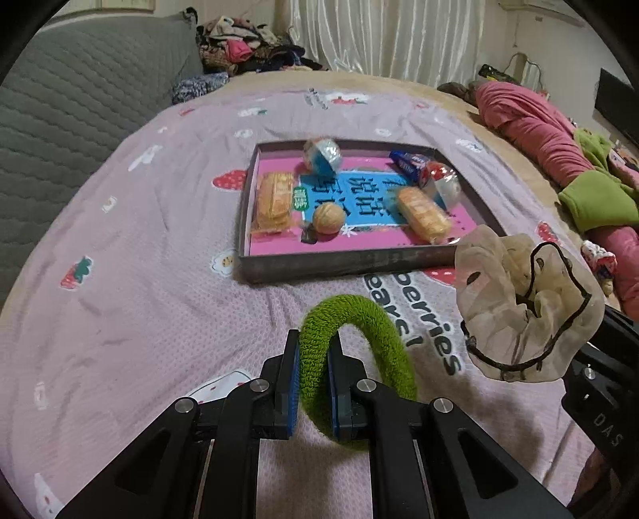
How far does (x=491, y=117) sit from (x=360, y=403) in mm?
1027

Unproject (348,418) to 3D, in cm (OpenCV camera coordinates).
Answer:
(1.0, 4.6, 6.7)

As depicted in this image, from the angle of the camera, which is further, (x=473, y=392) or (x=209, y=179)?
(x=209, y=179)

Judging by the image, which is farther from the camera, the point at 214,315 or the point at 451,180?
the point at 451,180

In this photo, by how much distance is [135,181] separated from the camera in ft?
1.04

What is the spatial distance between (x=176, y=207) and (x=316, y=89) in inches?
26.54

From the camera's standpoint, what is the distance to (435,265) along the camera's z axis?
0.784ft

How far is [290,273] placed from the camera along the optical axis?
22.0 cm

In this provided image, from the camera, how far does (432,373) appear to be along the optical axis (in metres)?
0.17

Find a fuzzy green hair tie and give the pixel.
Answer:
[360, 319]

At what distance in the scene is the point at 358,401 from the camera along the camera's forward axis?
7.4 cm

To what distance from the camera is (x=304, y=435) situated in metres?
0.14

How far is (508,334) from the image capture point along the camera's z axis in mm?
81

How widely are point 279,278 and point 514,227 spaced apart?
0.35 meters

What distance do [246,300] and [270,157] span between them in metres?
0.25

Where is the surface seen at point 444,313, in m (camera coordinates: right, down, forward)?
(0.117, 0.036, 0.202)

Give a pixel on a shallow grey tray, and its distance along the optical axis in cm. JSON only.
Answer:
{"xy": [344, 262], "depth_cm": 21.9}

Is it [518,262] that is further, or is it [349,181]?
[349,181]

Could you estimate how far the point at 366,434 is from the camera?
0.07 metres

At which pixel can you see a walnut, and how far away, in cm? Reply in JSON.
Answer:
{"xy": [328, 218], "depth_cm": 23.9}
